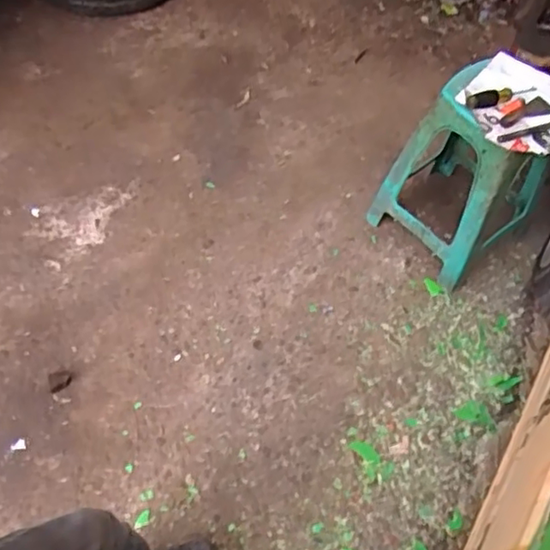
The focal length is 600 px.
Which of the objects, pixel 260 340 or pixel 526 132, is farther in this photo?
pixel 260 340

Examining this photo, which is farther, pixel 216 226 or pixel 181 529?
pixel 216 226

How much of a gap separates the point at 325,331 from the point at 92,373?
0.581 metres

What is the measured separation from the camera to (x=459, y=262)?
59.92 inches

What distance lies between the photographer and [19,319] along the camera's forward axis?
151.5 cm

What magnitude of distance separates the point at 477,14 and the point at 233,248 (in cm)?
133.9

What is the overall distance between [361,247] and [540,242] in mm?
494

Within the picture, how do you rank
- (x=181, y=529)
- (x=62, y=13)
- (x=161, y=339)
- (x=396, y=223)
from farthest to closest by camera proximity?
(x=62, y=13) → (x=396, y=223) → (x=161, y=339) → (x=181, y=529)

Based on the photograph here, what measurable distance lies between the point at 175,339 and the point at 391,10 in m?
1.548

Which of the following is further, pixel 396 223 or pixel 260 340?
pixel 396 223

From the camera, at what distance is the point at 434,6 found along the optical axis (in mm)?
2222

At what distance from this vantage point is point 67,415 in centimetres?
137.2

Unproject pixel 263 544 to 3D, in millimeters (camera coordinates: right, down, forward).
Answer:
(-24, 561, 1239)

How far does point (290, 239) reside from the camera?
164.9 centimetres

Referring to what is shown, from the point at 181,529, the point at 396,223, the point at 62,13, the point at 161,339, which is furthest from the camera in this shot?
the point at 62,13

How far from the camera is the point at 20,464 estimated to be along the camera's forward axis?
1308 millimetres

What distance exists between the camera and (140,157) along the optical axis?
5.782ft

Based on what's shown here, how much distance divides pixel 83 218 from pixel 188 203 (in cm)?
29.2

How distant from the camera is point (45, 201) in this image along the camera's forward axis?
5.726 feet

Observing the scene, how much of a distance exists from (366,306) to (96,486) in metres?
0.780

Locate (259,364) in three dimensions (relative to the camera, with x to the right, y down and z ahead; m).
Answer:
(-0.039, 0.218, 1.464)

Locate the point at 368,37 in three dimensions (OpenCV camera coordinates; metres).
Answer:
(0.319, -0.810, 2.094)

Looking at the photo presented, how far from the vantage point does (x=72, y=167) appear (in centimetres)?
179.4
